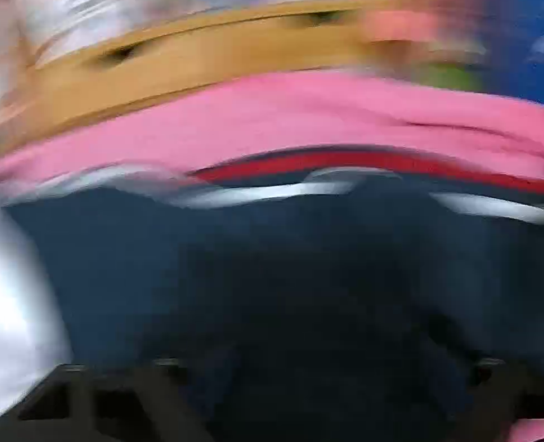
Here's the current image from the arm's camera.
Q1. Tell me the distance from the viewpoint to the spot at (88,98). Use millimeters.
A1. 430 millimeters

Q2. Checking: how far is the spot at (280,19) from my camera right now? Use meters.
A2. 0.434 meters

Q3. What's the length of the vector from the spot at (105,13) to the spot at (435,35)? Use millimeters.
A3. 344 millimeters

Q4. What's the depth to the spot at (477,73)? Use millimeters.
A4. 309 millimeters

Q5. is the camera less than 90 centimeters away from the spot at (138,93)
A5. yes

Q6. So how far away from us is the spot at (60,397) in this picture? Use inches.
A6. 3.0 inches

